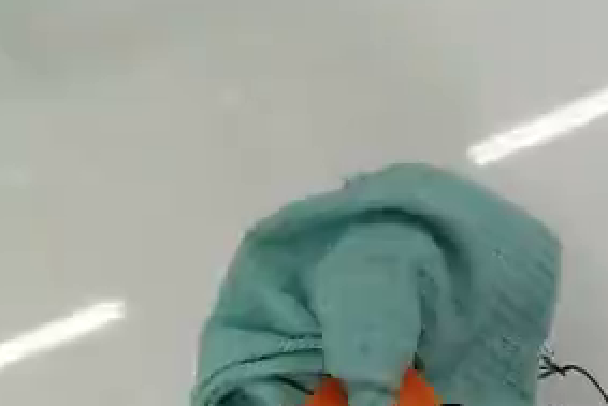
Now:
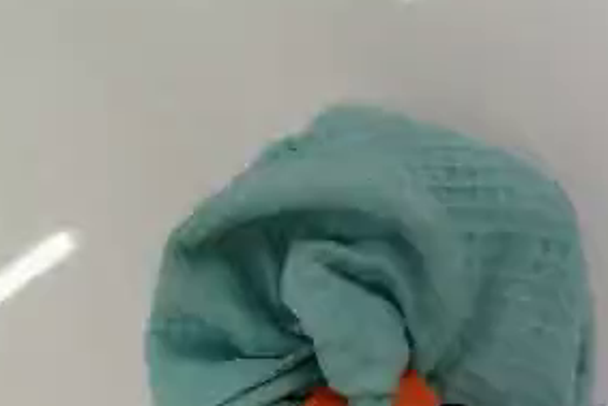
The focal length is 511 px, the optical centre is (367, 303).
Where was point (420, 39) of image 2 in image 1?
out of view
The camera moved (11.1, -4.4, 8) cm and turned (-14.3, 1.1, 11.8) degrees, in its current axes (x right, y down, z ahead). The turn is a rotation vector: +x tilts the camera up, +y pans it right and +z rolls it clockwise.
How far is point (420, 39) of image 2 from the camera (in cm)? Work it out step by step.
Same point in image 1: out of view, so can't triangulate
Depth ≈ 19.7 cm
